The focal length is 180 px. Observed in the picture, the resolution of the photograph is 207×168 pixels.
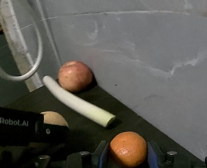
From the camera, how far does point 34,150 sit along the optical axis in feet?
0.807

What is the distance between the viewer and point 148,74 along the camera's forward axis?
0.203 meters

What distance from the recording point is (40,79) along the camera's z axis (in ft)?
2.313

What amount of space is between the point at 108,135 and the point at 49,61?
0.516 metres

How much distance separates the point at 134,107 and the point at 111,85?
64 mm

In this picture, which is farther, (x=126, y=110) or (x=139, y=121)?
(x=126, y=110)

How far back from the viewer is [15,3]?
56.7 centimetres

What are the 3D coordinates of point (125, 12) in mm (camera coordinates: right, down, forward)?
(21, -77, 191)

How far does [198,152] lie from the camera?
0.172 metres

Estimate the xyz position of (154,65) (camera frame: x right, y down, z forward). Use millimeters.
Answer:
(52, -20, 185)

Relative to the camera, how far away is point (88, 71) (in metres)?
0.362

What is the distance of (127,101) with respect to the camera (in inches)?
11.12

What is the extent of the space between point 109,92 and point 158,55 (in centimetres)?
17.7

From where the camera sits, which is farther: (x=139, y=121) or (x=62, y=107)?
(x=62, y=107)

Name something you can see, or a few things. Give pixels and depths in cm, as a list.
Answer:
- stalk [78,104]: 28.4 cm
- orange [128,149]: 13.6 cm
- apple [75,76]: 34.6 cm

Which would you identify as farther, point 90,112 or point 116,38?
point 90,112

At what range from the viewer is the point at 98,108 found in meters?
0.260

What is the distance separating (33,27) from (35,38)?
0.039m
